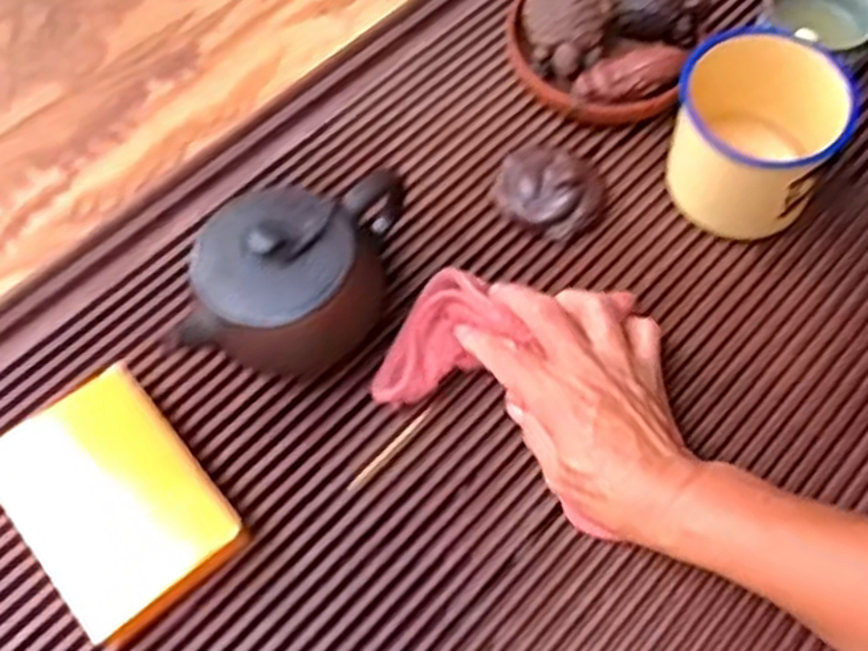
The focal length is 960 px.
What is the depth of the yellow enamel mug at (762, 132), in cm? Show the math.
Edges: (756, 24), (756, 240)
Real size ≈ 13.1 cm
Size in pixels = 240 - 24 = 216 px
Depth = focal length * real size / size in pixels = 960 * 13.1 / 216 = 58.2 cm
